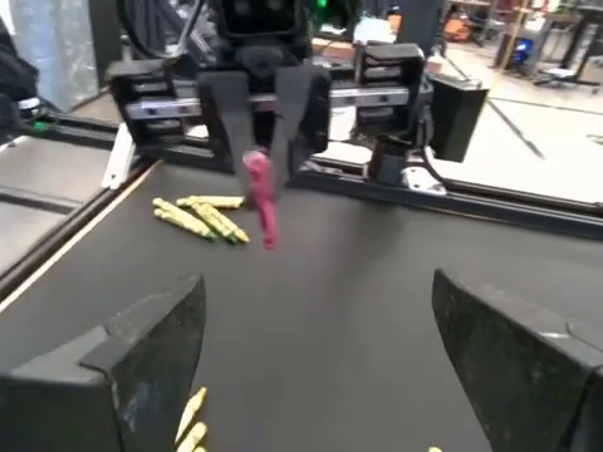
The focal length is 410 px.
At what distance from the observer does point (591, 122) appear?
159.95 inches

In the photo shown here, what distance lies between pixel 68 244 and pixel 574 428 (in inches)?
18.67

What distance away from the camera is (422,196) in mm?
592

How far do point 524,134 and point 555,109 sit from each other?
3.740 feet

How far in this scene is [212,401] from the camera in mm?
304

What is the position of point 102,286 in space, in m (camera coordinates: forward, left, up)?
(0.387, 0.195, -0.059)

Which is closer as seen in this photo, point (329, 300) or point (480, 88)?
point (329, 300)

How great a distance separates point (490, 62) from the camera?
4.881 m

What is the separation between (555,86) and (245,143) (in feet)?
20.339

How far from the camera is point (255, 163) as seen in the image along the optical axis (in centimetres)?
19.4

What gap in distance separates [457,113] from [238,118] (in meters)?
2.616

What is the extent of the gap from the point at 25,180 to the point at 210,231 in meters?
2.069

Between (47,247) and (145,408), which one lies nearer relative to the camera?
(145,408)

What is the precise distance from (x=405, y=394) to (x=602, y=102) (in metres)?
5.705

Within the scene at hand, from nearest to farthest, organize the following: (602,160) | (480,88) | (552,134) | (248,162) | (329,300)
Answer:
1. (248,162)
2. (329,300)
3. (480,88)
4. (602,160)
5. (552,134)

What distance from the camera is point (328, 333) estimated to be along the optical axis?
375 millimetres

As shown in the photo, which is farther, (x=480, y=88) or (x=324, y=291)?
(x=480, y=88)

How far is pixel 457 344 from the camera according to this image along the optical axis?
97mm

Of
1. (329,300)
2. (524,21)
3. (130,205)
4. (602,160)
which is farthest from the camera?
(524,21)

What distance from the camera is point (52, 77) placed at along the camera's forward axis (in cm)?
255.2

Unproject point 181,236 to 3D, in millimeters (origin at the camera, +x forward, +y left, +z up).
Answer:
(471, 141, -12)

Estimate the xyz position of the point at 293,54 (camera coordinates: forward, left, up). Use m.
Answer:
(0.225, 0.005, 0.095)

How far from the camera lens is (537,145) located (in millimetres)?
3396
